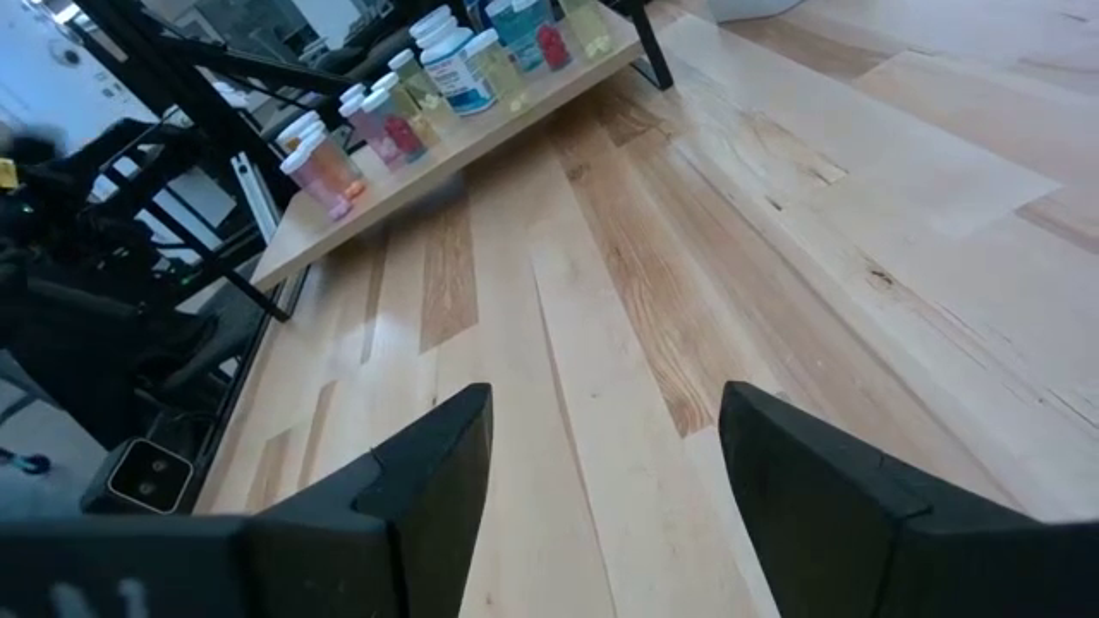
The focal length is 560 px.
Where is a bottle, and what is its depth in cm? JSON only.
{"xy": [486, 54], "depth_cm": 46.5}
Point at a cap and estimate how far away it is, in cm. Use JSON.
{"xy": [387, 79], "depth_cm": 48.9}
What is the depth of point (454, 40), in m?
0.466
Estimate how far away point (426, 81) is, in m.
0.485
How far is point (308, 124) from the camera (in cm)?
51.8
